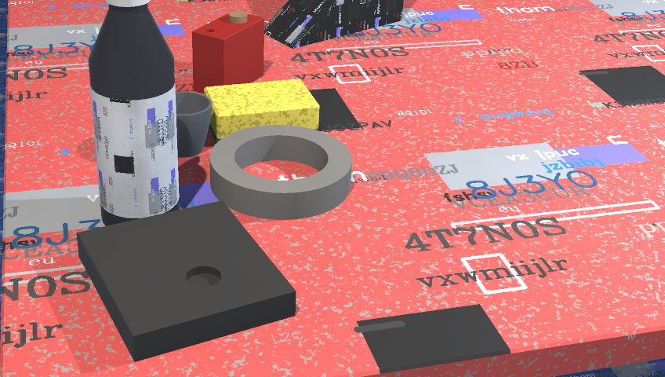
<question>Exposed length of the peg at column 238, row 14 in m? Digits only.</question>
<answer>0.006</answer>
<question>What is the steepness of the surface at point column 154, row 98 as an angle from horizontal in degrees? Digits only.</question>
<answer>89</answer>
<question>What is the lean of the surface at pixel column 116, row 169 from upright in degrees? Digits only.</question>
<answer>0</answer>
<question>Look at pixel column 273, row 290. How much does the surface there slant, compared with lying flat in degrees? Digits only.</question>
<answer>0</answer>
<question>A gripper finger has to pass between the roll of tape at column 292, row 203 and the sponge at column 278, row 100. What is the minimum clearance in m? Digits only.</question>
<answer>0.014</answer>
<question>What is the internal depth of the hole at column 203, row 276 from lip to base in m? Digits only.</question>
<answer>0.006</answer>
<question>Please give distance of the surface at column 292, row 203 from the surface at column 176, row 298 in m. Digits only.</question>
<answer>0.150</answer>
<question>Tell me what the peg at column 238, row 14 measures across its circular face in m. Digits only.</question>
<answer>0.018</answer>
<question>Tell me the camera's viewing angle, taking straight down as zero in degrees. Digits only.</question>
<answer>60</answer>
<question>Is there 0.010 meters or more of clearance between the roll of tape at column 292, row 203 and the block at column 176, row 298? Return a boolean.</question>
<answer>true</answer>
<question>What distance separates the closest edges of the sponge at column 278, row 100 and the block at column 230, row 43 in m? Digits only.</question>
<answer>0.033</answer>
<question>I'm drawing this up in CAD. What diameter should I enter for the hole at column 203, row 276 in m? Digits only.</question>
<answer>0.024</answer>
